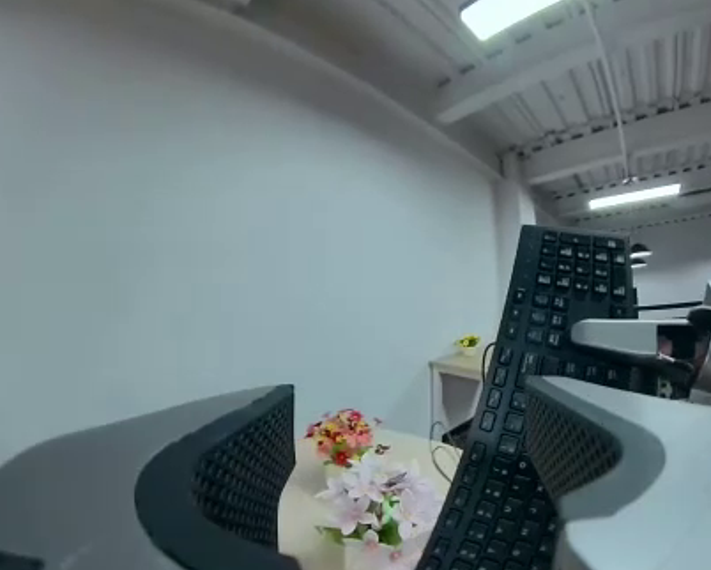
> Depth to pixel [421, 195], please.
Its depth is about 6.3 feet.
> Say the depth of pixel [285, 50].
Close to 4.0 feet.
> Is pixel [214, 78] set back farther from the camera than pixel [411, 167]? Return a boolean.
False
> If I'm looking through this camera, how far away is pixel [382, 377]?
5.5 feet.
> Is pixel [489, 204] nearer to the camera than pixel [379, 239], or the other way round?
Pixel [379, 239] is closer to the camera.
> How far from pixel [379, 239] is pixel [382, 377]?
Somewhere around 2.9 feet.
